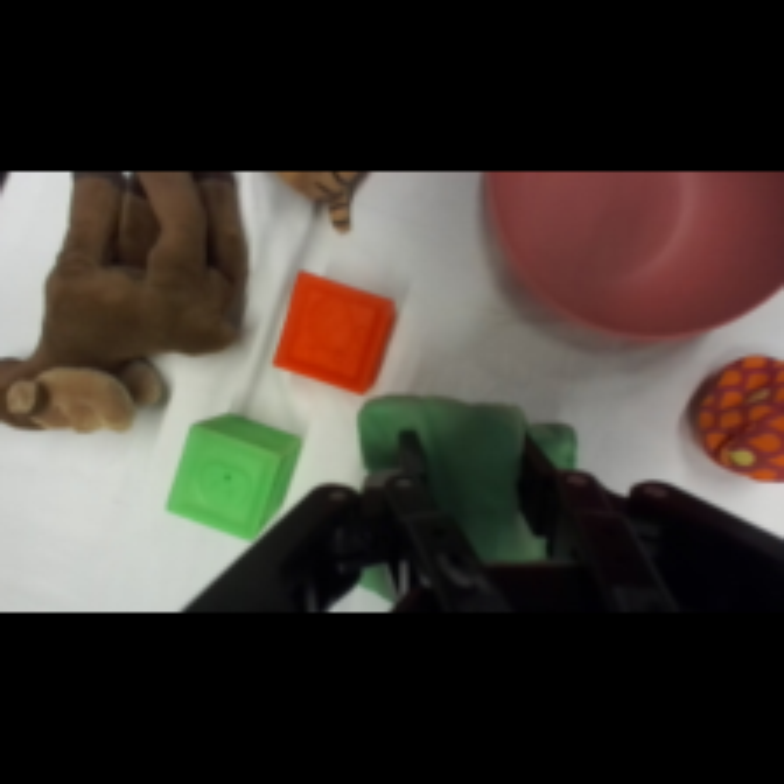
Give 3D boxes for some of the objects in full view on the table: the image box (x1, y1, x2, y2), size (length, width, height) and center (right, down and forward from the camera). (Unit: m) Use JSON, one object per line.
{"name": "green block", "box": [168, 416, 301, 539], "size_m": [0.062, 0.061, 0.052], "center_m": [-0.096, 0.051, 0.276]}

